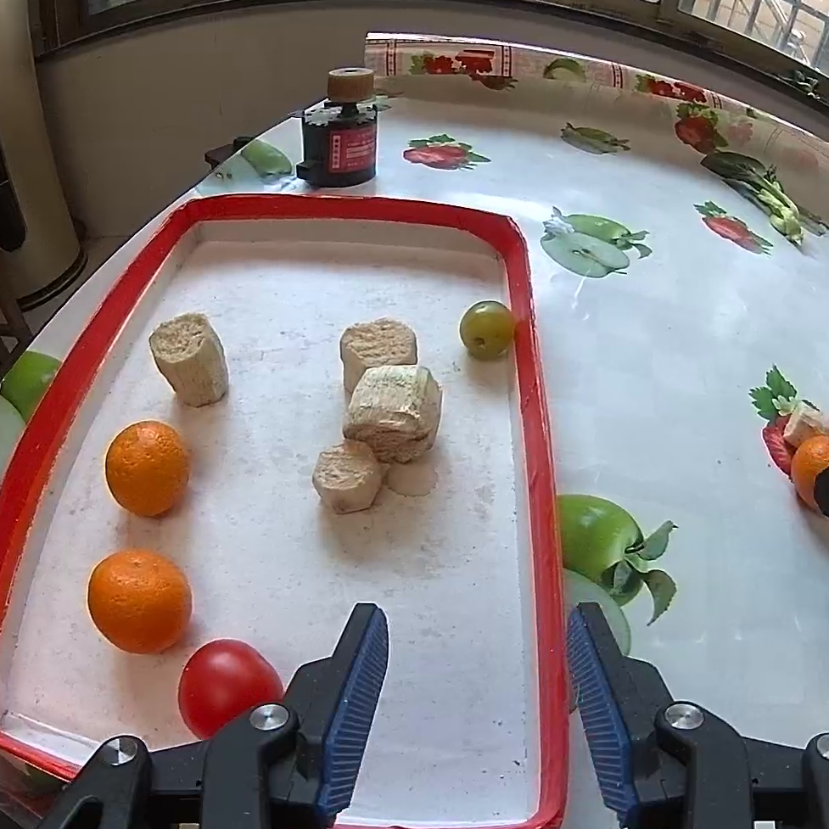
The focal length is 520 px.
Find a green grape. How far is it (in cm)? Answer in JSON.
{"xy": [487, 331], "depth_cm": 23.2}
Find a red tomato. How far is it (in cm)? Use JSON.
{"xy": [228, 686], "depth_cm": 12.6}
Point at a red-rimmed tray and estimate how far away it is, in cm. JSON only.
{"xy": [534, 401], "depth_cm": 20.6}
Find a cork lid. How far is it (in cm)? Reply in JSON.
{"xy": [350, 86], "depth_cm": 28.3}
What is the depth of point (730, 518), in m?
0.216
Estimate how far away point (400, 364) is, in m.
0.199
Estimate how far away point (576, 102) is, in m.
0.495
